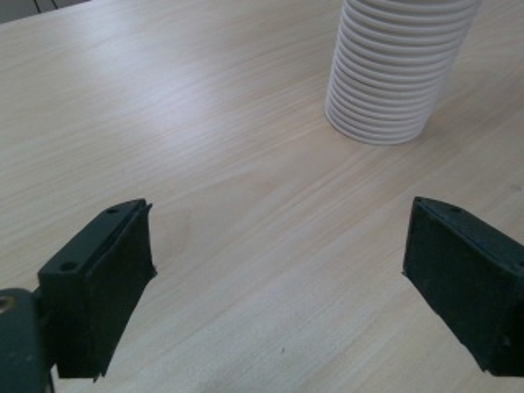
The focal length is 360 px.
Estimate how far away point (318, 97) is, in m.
0.280
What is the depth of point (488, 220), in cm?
20.1
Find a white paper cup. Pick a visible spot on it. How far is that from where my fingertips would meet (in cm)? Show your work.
Where the fingertips would meet: pixel (274, 220), depth ~ 11.4 cm
White paper cup: pixel (402, 36), depth ~ 18.8 cm
Forward = object depth - fingertip depth = 18.8 - 11.4 = 7.4 cm
Right of the fingertips ~ 7.5 cm
Down from the fingertips ~ -9.3 cm
Straight-line distance = sqrt(forward**2 + right**2 + down**2) = sqrt(7.4**2 + 7.5**2 + (-9.3)**2) = 14.1 cm
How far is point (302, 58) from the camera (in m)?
0.320
